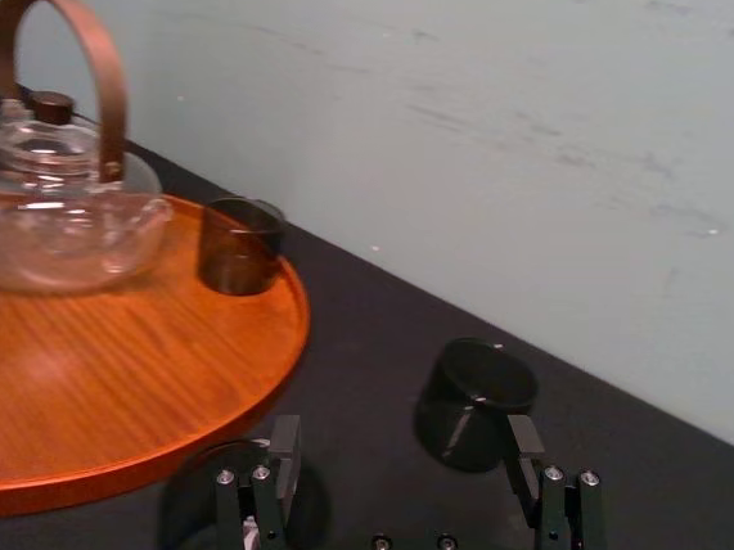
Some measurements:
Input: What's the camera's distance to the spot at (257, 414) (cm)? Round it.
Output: 31 centimeters
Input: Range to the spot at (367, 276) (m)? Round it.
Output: 0.51 meters
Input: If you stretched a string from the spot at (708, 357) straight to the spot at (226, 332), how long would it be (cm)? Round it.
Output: 40 centimeters
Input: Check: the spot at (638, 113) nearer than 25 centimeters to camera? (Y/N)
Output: N
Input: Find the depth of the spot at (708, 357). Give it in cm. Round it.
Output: 42 centimeters
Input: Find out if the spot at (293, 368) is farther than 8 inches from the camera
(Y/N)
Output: Y
